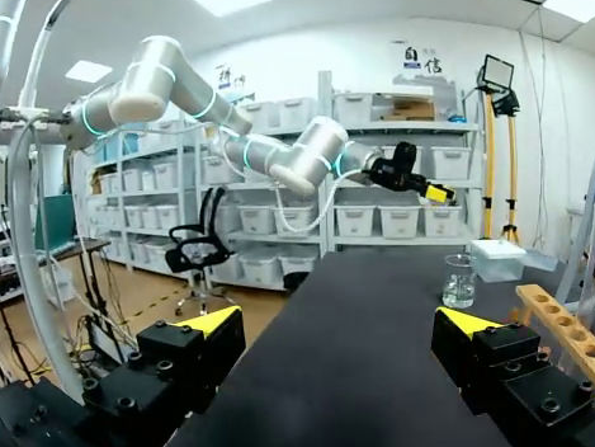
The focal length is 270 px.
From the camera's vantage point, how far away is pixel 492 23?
5.145 ft

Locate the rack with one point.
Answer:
[576, 343]

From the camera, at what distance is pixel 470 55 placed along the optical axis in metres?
1.78

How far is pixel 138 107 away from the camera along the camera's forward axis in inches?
17.04

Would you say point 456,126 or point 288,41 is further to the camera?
point 288,41

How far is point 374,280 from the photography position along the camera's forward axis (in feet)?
1.85

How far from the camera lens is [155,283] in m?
2.54

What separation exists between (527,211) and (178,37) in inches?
161.43

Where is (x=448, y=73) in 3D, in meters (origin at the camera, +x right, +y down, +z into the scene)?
(1.338, -1.402, 1.894)

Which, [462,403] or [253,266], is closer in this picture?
[462,403]

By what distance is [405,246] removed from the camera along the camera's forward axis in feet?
6.62

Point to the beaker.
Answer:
(458,281)

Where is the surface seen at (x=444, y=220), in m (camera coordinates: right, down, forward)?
(1.028, -0.019, 1.682)

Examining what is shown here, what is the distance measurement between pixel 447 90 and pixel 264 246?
7.346ft

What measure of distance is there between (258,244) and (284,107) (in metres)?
1.31

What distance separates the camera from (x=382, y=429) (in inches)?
7.22

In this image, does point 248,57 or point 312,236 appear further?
point 248,57

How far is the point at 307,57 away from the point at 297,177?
7.626 ft

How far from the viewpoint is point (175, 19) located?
193.2 cm
